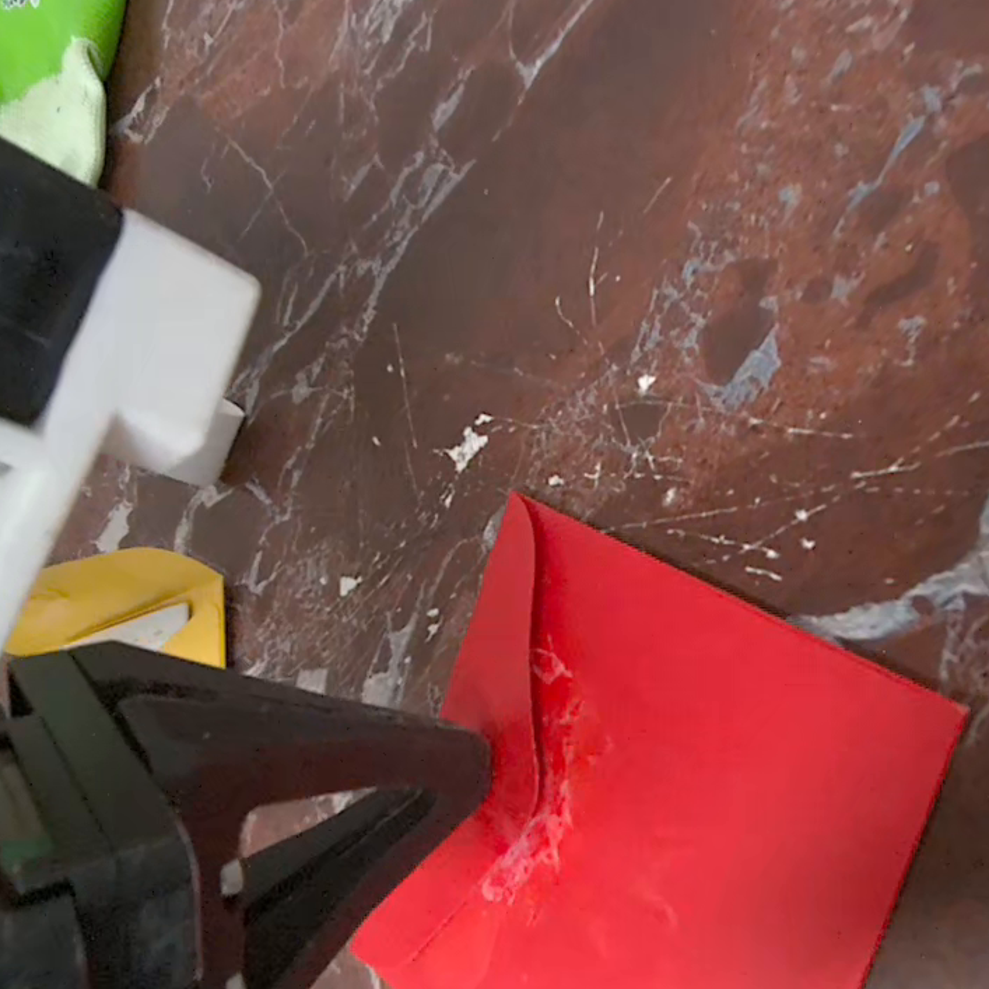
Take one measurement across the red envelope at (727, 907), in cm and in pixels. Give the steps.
True size ≈ 8.6 cm
Endpoints: (487, 804), (867, 968)
Size in the image = √((867 - 487)² + (968 - 804)²) = 414 px
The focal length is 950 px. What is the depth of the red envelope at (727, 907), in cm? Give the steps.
Distance from the camera = focal length × true size / size in the image = 950 × 8.6 / 414 = 19.7 cm
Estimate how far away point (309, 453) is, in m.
0.268
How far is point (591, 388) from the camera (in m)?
0.218
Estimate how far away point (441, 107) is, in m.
0.261
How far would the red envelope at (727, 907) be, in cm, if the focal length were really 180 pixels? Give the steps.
Distance from the camera = focal length × true size / size in the image = 180 × 8.6 / 414 = 3.7 cm
